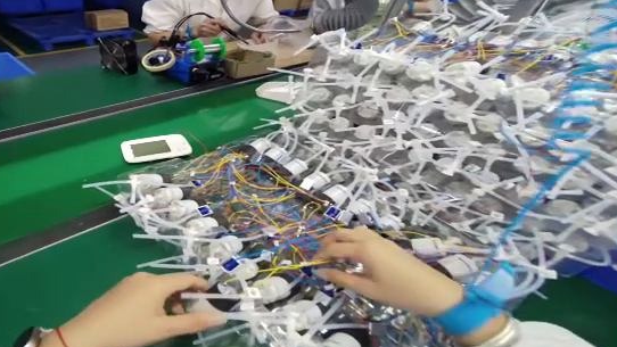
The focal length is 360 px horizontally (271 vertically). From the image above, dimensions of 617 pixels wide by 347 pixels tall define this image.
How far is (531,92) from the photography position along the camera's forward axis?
496 mm

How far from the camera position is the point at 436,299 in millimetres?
341

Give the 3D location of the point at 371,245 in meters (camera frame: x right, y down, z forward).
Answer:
(0.047, 0.083, 0.360)

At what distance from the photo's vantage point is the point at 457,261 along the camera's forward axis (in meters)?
0.50

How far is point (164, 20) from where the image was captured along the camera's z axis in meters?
1.18

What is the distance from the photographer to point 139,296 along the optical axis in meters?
0.28

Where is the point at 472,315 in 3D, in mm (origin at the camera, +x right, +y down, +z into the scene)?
(109, 138, 338)

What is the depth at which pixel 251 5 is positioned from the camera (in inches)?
50.86

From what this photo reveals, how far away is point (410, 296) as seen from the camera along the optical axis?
0.35 m

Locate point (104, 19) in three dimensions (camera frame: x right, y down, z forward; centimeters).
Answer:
(-192.7, -201.9, 292.9)

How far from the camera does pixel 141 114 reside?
72.7cm

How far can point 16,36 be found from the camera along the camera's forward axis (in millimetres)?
3451
